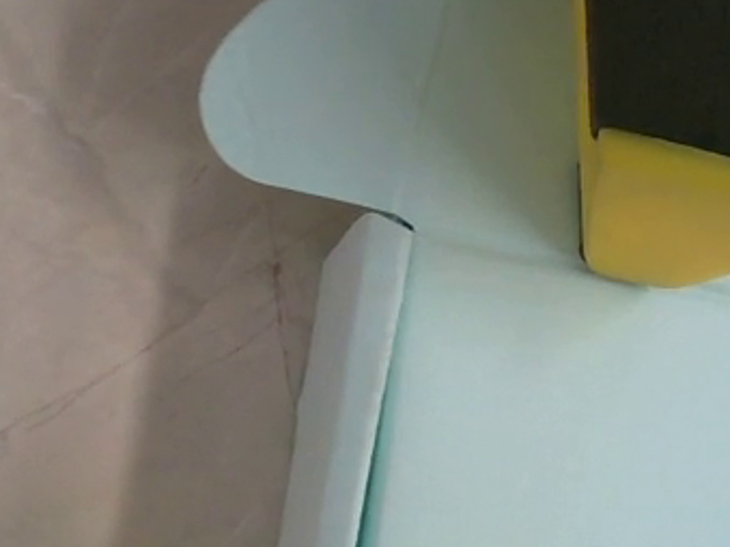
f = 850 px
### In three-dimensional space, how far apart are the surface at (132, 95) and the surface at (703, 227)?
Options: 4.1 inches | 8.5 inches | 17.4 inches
4.1 inches

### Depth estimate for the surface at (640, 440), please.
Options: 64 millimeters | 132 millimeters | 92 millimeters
132 millimeters

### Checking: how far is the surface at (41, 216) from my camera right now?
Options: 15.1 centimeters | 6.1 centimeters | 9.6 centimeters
15.1 centimeters

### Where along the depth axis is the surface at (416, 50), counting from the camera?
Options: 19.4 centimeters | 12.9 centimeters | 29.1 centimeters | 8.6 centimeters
12.9 centimeters

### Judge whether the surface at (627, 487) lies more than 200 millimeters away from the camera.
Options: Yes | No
No

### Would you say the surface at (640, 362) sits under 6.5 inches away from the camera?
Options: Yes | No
Yes

